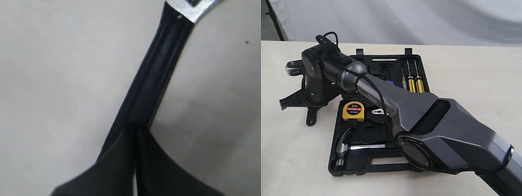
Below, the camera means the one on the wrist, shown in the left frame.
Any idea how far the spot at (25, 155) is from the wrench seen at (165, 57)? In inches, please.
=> 4.7 in.
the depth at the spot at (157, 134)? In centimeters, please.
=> 12.4 cm.
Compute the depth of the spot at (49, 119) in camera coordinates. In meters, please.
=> 0.142 m.
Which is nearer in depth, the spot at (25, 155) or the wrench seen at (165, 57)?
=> The wrench seen at (165, 57).
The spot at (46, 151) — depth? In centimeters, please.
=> 14.2 cm.
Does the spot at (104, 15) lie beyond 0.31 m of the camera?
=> No.
